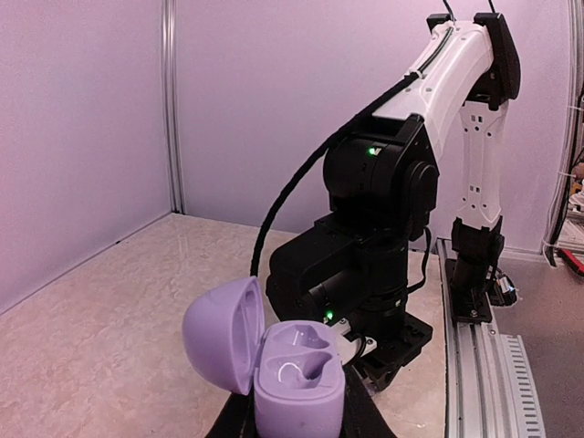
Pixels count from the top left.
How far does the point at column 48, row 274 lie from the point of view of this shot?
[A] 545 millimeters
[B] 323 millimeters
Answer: A
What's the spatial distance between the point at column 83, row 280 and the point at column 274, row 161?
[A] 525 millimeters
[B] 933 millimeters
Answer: A
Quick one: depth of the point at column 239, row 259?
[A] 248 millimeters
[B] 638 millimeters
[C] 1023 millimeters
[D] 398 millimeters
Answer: B
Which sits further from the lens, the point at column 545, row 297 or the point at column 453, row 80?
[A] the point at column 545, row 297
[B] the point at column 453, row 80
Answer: A
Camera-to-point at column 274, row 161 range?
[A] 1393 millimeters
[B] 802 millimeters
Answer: B
